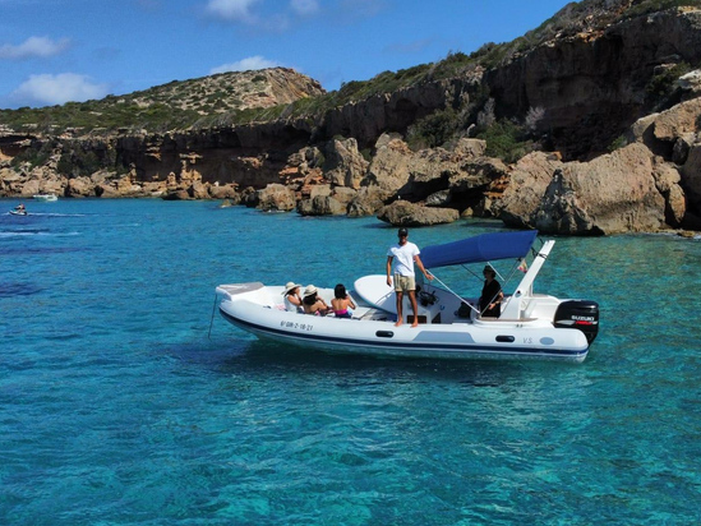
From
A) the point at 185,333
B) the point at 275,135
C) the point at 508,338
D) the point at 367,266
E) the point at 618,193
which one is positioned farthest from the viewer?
the point at 275,135

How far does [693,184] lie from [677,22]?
50.7 ft

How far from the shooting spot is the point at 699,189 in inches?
906

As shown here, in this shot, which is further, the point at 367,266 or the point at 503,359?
the point at 367,266

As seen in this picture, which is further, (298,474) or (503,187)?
(503,187)

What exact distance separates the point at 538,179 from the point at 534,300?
62.6ft

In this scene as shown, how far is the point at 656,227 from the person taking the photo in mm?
23223

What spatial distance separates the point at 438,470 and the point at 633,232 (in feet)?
60.8

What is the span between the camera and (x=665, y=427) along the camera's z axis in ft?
25.2

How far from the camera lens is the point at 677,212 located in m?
23.4

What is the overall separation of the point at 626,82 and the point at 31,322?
33.3 metres

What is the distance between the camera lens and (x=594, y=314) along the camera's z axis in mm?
10036

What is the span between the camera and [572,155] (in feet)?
124

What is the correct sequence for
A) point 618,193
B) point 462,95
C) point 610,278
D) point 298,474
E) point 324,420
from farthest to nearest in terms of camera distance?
1. point 462,95
2. point 618,193
3. point 610,278
4. point 324,420
5. point 298,474

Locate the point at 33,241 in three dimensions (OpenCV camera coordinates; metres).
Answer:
(-13.35, -0.89, 29.89)

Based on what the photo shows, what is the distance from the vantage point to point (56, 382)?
963 cm

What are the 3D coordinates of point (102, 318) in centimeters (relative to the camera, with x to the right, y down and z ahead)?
(-480, 108, 1372)

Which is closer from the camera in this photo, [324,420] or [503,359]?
[324,420]

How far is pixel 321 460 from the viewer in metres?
6.94

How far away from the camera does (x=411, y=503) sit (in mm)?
6096

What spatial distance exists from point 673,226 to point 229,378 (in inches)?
736

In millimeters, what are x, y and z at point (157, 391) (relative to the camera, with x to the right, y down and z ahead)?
(-2504, 1666, 9196)

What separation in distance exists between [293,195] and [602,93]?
19873 millimetres
